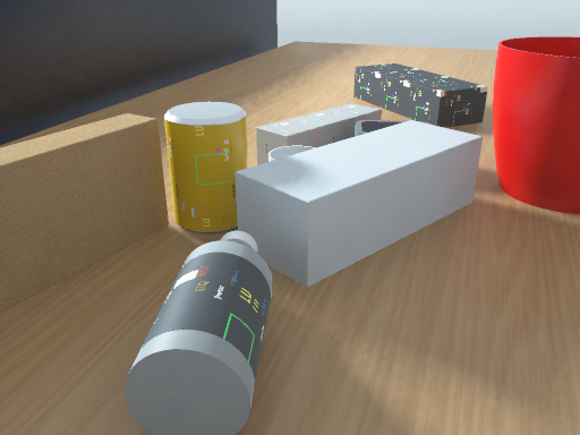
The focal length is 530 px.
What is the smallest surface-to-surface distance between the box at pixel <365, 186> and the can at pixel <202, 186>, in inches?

1 inch

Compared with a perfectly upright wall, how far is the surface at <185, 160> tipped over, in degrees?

0°

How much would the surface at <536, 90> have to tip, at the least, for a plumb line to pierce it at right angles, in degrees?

86°

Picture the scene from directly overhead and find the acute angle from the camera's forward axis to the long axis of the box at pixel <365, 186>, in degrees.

47°

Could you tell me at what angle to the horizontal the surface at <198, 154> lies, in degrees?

90°

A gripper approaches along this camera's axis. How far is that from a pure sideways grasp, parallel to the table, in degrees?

25°

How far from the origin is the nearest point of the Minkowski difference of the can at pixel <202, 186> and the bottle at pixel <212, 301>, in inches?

3 inches

